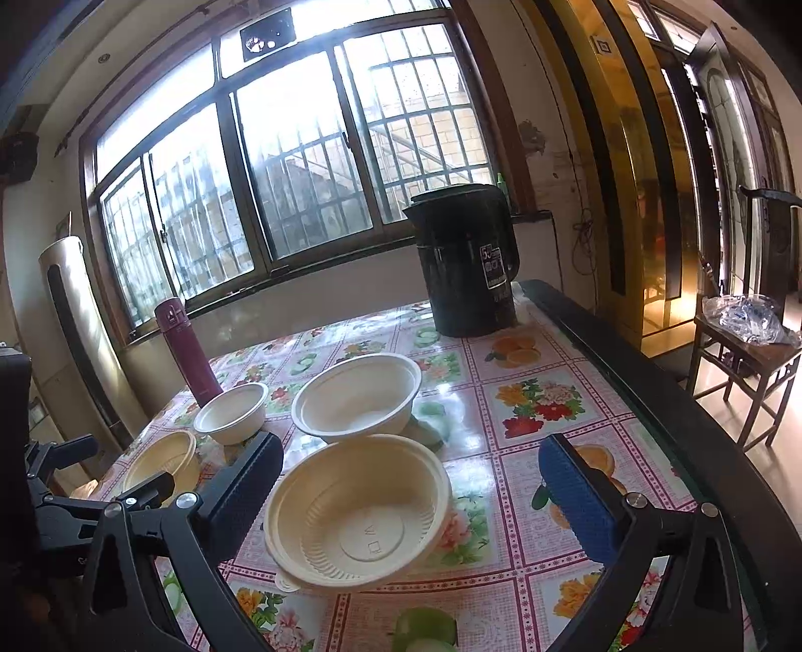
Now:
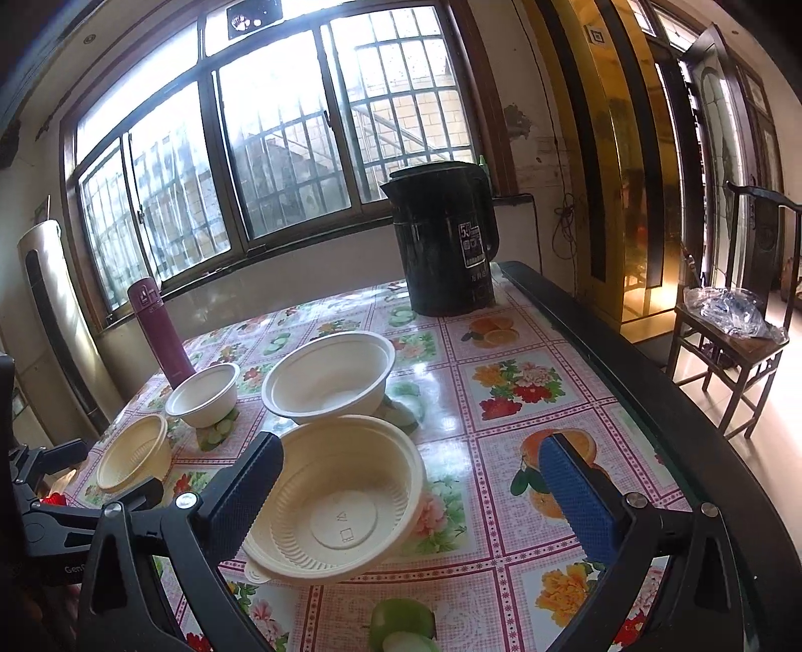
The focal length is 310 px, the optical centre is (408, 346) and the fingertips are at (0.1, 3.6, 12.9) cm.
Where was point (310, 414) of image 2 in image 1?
[338, 433]
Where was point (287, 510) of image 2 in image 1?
[317, 525]
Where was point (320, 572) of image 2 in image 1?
[347, 582]
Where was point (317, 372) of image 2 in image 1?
[345, 394]
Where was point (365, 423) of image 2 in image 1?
[392, 442]
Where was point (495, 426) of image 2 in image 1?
[517, 443]
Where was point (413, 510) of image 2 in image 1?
[438, 525]
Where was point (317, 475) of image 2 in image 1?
[346, 492]
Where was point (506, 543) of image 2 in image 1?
[526, 555]
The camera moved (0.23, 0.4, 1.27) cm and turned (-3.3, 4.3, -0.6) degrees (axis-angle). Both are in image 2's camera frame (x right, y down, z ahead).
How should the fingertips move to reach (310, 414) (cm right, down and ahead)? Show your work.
Match in image 1: (338, 433)
Lens distortion: small
Without the rotation = (338, 433) rotated by (3.3, -4.3, 0.6) degrees = (313, 415)
Parallax in x = 313 - 310 = 3 px, too small to triangulate
Depth ≈ 25.3 cm
Right of the camera ≈ -8.5 cm
Down from the camera ≈ 5.9 cm
From the fingertips = (right, down, depth) - fingertips = (-8.5, 5.9, 25.3) - (0.1, 3.6, 12.9) = (-8.6, 2.3, 12.4) cm
Between the fingers? no
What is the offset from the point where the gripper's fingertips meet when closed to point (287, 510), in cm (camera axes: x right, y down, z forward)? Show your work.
Match in image 1: (317, 525)
Lens distortion: too large to triangulate
Depth ≈ 22.1 cm
Right of the camera ≈ -10.2 cm
Down from the camera ≈ 13.9 cm
From the fingertips = (right, down, depth) - fingertips = (-10.2, 13.9, 22.1) - (0.1, 3.6, 12.9) = (-10.3, 10.3, 9.2) cm
Between the fingers? no
